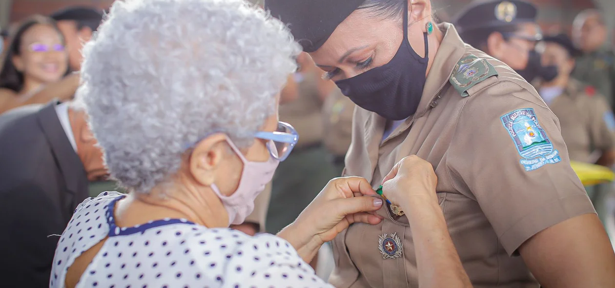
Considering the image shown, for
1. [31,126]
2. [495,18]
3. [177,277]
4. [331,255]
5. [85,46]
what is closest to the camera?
[177,277]

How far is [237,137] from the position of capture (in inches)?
46.1

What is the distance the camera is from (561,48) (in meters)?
5.32

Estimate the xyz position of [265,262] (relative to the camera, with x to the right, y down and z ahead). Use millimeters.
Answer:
(-89, 253, 1043)

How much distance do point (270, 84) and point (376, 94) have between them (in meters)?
0.57

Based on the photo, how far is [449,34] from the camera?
1.68m

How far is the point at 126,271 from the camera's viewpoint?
1055mm

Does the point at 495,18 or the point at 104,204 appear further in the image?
the point at 495,18

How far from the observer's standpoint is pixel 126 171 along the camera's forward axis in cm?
118

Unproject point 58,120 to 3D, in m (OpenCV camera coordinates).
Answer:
(-1.14, -0.11, 2.23)

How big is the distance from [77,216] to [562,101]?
4.60 meters

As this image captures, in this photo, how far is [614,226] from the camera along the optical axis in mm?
5078

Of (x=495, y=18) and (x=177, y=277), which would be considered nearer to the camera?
(x=177, y=277)

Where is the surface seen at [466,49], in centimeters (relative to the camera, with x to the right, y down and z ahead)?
(54, -32, 166)

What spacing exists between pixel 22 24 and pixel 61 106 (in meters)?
2.31

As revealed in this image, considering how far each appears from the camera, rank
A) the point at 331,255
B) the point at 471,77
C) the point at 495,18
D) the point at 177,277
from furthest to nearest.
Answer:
the point at 331,255
the point at 495,18
the point at 471,77
the point at 177,277

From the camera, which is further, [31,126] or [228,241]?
[31,126]

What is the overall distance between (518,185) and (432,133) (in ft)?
1.11

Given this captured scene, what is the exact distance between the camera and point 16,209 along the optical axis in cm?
209

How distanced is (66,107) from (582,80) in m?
6.97

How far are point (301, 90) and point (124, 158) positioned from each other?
16.0 ft

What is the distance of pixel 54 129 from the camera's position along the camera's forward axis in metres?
2.21

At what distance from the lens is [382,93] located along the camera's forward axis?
5.42ft
